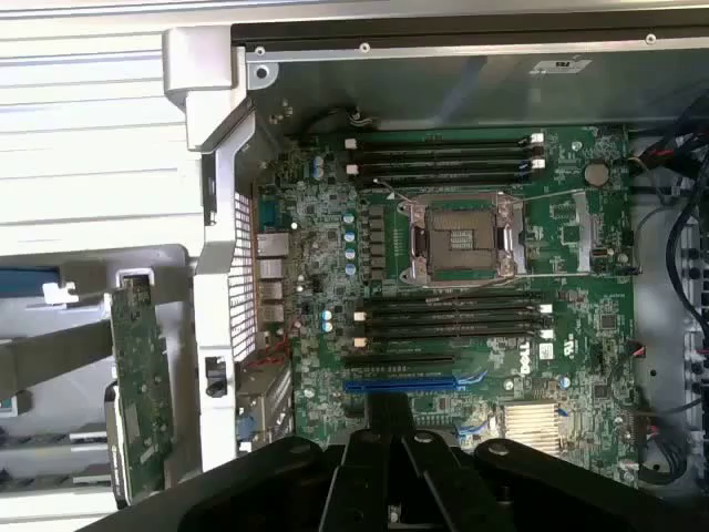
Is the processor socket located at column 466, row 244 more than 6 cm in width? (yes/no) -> yes
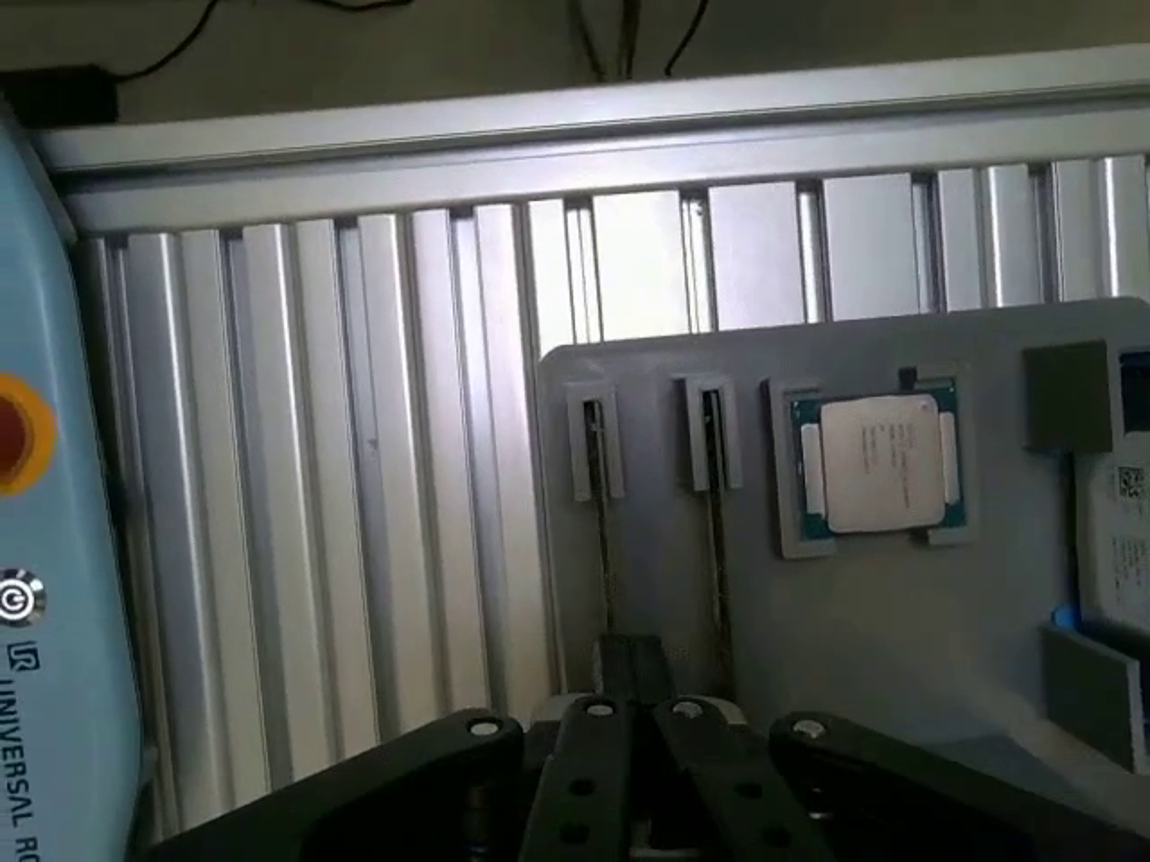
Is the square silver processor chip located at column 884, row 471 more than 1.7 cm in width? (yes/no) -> yes
